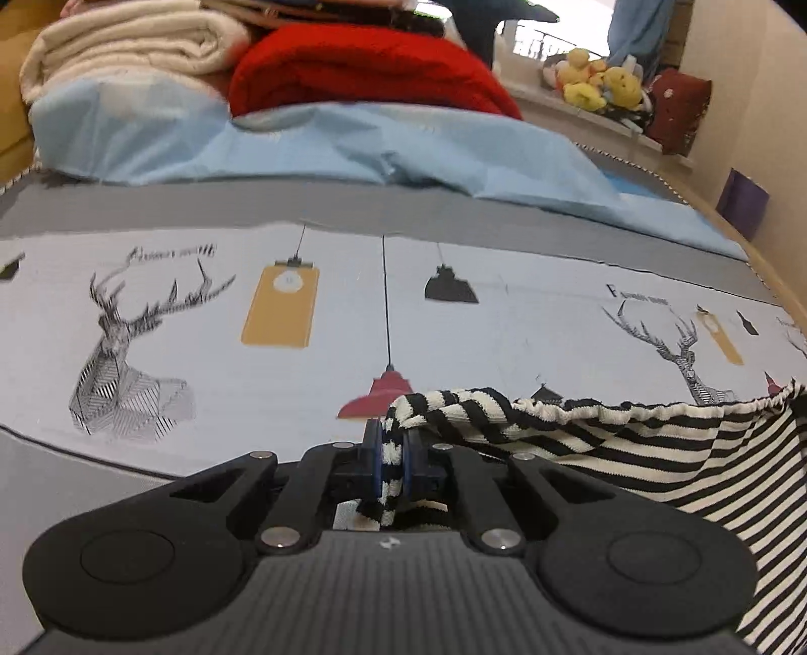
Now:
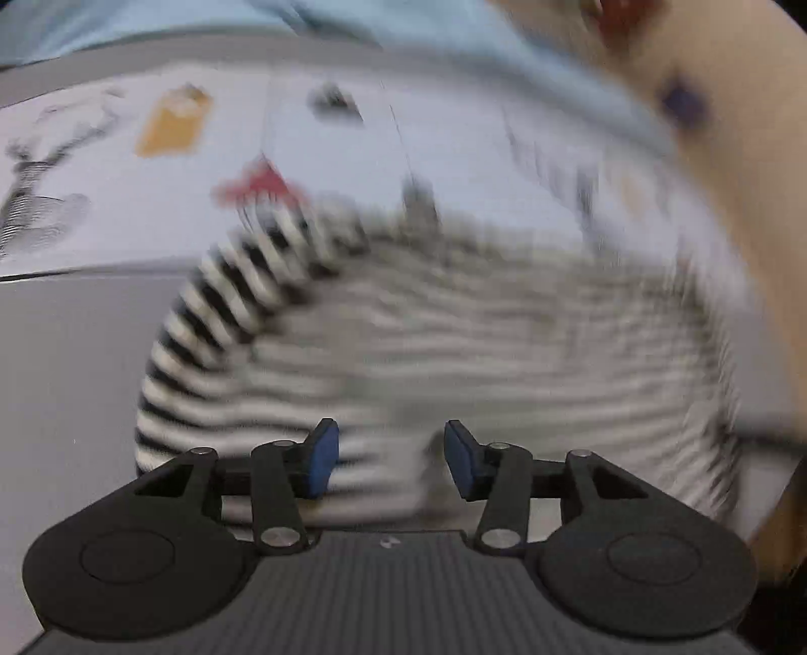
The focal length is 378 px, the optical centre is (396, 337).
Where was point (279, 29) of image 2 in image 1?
[372, 179]
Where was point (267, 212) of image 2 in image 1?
hidden
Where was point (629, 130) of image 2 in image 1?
[710, 255]
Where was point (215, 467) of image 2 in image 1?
on the gripper
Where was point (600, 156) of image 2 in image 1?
[694, 301]
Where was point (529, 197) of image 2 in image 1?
[643, 375]
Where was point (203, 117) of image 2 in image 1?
[311, 297]
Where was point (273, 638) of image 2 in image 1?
on the gripper
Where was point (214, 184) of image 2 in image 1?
[334, 390]
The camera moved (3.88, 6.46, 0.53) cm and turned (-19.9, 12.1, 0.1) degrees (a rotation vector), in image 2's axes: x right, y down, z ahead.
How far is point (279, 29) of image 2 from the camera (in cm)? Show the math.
In image 1: (372, 179)
Lens distortion: too large to triangulate
Depth by eye ≈ 41.6 cm
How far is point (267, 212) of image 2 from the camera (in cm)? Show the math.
In image 1: hidden, so can't triangulate
Depth by eye ≈ 25.4 cm
